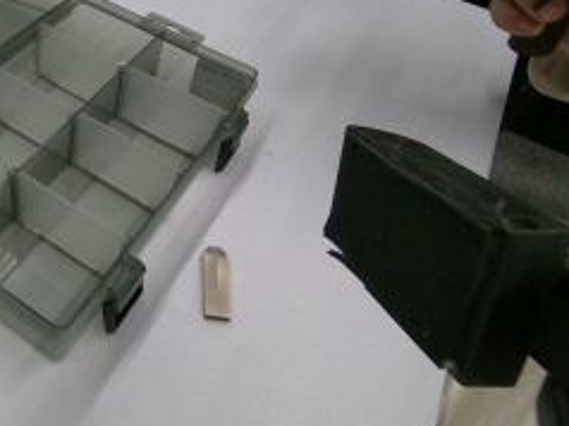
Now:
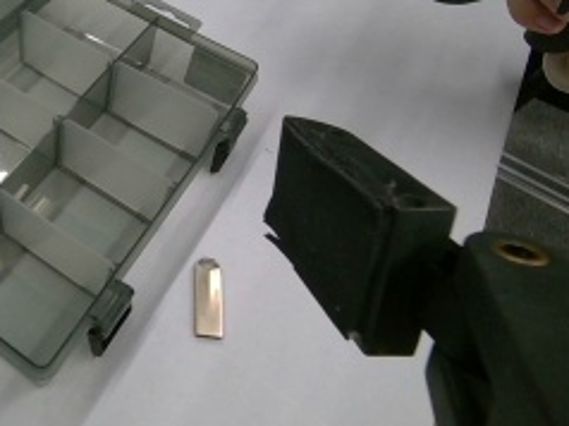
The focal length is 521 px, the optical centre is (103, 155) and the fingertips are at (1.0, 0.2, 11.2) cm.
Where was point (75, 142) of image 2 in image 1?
[88, 137]
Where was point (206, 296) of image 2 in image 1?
[214, 282]
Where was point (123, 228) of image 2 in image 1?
[132, 218]
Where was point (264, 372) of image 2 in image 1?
[273, 353]
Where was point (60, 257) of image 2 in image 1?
[73, 243]
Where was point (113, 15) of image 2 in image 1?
[122, 29]
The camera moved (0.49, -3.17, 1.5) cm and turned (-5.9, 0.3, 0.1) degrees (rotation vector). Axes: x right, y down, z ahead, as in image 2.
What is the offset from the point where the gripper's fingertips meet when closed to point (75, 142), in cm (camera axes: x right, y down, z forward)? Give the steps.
Match in image 1: (88, 137)
Lens distortion: small
Without the rotation = (88, 137) rotated by (5.9, -0.3, -0.1) degrees = (85, 83)
Shift in y = 83 − 142 = -59 px
Pixels from centre = 83 − 155 = -72 px
Depth = (focal length × move down − pixels from centre × move ahead) ÷ shift = (521 × (-3.17) − (-72) × 1.5) ÷ (-59) = (-1651.57 − (-108)) ÷ (-59) = -1543.57 ÷ (-59) = 26.2 cm
Right of the camera = (x − centre x) × depth ÷ focal length = (75 − 103) × 26.2 ÷ 521 = -1.4 cm
Down from the camera = (y − centre y) × depth ÷ focal length = (142 − 155) × 26.2 ÷ 521 = -0.7 cm
Offset = (right, down, depth) − fingertips = (-1.4, -0.7, 26.2) − (1.0, 0.2, 11.2) = (-2.4, -0.9, 15.0) cm
Is that point where the fingertips would close? no
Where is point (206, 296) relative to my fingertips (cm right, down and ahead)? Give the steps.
Match in image 1: (214, 282)
Lens distortion: small
Without the rotation = (214, 282) rotated by (5.9, -0.3, -0.1) degrees = (209, 226)
Shift in y = 226 − 296 = -70 px
Pixels from centre = 226 − 155 = 71 px
Depth = (focal length × move down − pixels from centre × move ahead) ÷ shift = (521 × (-3.17) − 71 × 1.5) ÷ (-70) = (-1651.57 − 106.5) ÷ (-70) = -1758.07 ÷ (-70) = 25.1 cm
Right of the camera = (x − centre x) × depth ÷ focal length = (206 − 103) × 25.1 ÷ 521 = 5.0 cm
Down from the camera = (y − centre y) × depth ÷ focal length = (296 − 155) × 25.1 ÷ 521 = 6.8 cm
Offset = (right, down, depth) − fingertips = (5.0, 6.8, 25.1) − (1.0, 0.2, 11.2) = (4.0, 6.6, 13.9) cm
Is that point where the fingertips would close? no
